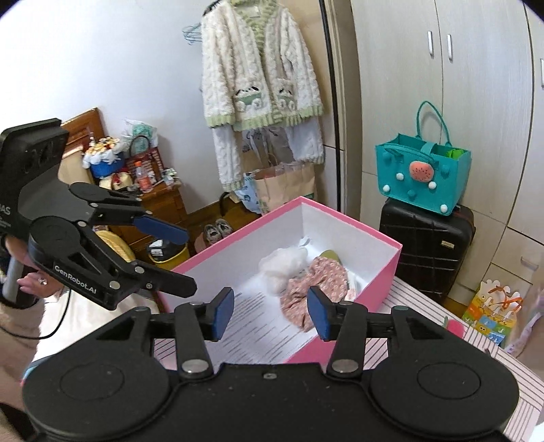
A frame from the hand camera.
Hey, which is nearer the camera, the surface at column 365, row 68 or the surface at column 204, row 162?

Depth-wise, of the surface at column 365, row 68 and the surface at column 204, row 162, the nearer is the surface at column 365, row 68.

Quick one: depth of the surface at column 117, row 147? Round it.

Looking through the camera, the surface at column 117, row 147 is about 1.13 m away.

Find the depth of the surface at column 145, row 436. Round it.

The camera is separated from the surface at column 145, row 436 by 0.03 m.

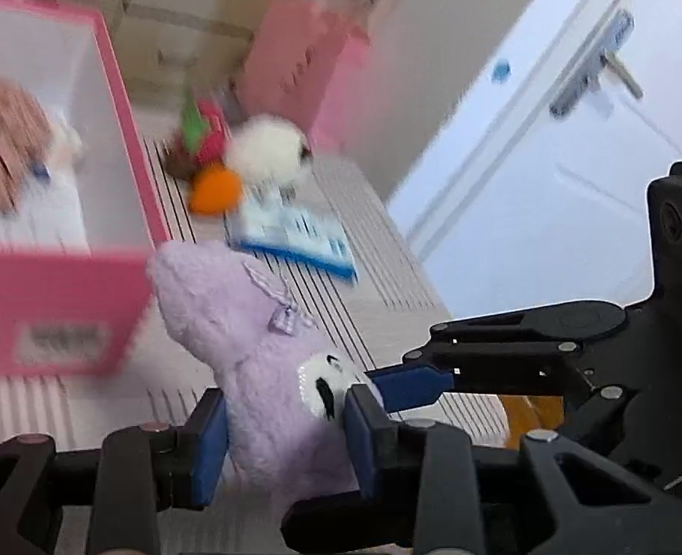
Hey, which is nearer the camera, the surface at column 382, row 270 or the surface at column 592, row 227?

Depth-wise, of the surface at column 382, row 270 and the surface at column 592, row 227, the nearer is the surface at column 382, row 270.

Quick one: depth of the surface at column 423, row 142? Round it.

Looking through the camera, the surface at column 423, row 142 is about 0.87 m away.

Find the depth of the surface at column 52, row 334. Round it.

The camera is separated from the surface at column 52, row 334 by 0.26 m.

